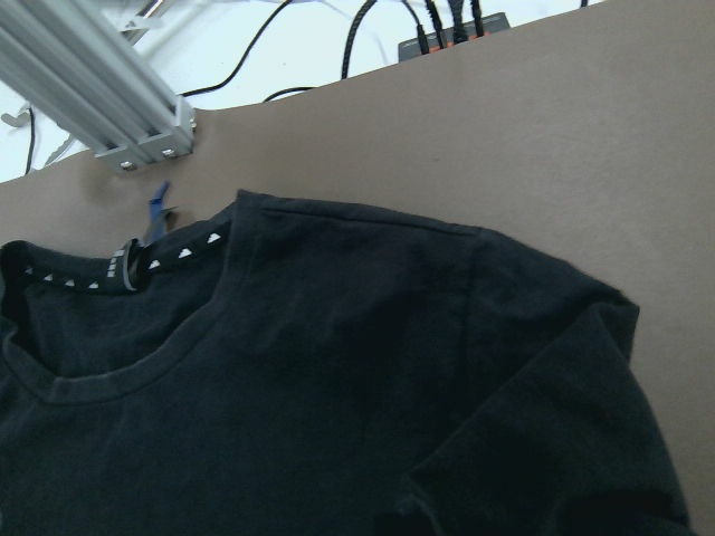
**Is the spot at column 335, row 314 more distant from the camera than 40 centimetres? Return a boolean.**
false

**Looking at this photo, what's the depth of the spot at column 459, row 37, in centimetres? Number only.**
39.9

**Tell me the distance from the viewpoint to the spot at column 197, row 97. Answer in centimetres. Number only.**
53.1

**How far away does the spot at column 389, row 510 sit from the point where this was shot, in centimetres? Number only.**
21.6

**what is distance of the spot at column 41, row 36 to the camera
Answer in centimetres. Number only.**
25.4

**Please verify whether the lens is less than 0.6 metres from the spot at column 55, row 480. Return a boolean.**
true

